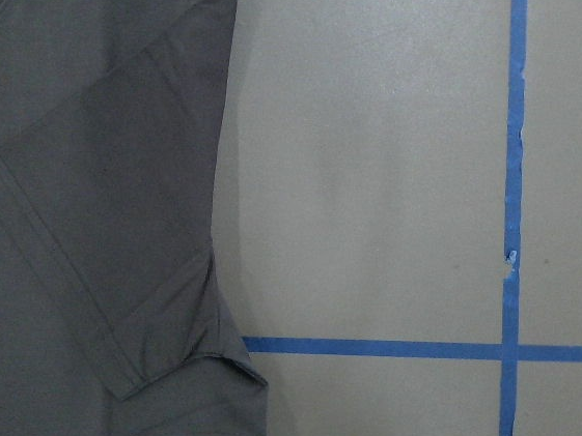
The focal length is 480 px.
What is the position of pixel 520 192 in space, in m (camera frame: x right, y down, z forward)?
(0.142, -0.016, 0.294)

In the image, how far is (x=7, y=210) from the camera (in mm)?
305

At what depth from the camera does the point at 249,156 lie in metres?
0.302

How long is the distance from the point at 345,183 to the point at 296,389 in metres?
0.132

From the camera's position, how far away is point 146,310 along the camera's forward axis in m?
0.296

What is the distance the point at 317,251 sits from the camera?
299 mm

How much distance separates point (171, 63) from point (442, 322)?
23.4cm

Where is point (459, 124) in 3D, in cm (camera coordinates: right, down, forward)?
(10.4, -5.8, 29.7)

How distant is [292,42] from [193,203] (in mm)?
119

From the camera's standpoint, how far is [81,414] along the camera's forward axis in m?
0.300

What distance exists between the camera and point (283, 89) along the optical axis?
0.991ft

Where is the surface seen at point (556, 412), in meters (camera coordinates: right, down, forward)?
(0.162, 0.119, 0.291)

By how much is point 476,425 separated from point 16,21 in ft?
1.266

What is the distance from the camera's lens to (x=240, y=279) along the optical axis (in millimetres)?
301

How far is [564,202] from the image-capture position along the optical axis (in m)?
0.293

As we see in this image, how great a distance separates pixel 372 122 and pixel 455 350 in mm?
150

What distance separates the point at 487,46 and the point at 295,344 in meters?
0.221

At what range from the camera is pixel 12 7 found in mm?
308
